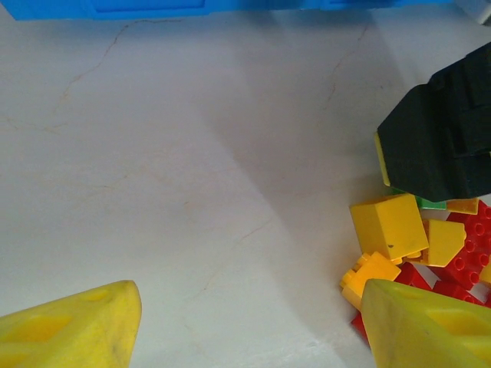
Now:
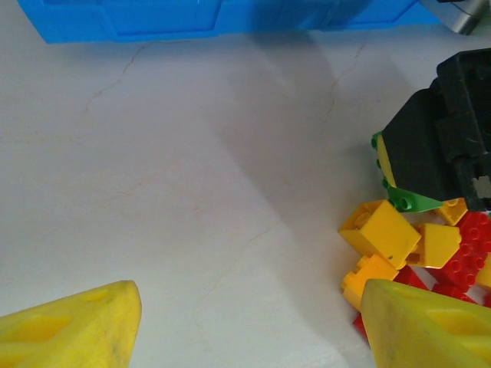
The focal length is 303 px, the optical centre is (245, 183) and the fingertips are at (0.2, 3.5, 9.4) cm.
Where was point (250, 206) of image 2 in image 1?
[244, 201]
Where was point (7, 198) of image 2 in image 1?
out of view
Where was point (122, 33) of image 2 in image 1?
[102, 10]
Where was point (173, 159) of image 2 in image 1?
[160, 150]
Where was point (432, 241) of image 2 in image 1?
[436, 237]
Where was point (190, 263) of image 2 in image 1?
[180, 261]
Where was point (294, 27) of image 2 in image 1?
[292, 7]
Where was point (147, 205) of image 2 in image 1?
[133, 200]
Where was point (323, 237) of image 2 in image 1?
[321, 233]
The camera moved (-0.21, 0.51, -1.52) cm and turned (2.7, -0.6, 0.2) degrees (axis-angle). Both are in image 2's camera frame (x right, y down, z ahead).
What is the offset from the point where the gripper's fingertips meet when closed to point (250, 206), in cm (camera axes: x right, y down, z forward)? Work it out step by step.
In image 1: (244, 201)
Lens distortion: small
Without the rotation = (244, 201) rotated by (-2.7, 0.6, -0.2) degrees = (247, 215)
Parallax in y = 215 - 206 = 9 px, too small to triangulate
Estimated depth ≈ 22.3 cm
Right of the camera = (x - centre x) · depth / focal length = (250 - 245) · 22.3 / 303 = 0.4 cm
Down from the camera = (y - centre y) · depth / focal length = (206 - 183) · 22.3 / 303 = 1.7 cm
Offset = (right, down, depth) - fingertips = (0.4, 1.7, 22.3) - (0.2, 3.5, 9.4) = (0.2, -1.8, 12.9) cm
Is that point where the fingertips would close? no
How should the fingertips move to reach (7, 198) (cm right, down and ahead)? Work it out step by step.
In image 1: out of view, so can't triangulate
Estimated depth ≈ 19.1 cm
Right of the camera ≈ -15.3 cm
Down from the camera ≈ 0.9 cm
Offset = (right, down, depth) - fingertips = (-15.3, 0.9, 19.1) - (0.2, 3.5, 9.4) = (-15.5, -2.6, 9.7) cm
Is that point where the fingertips would close? no
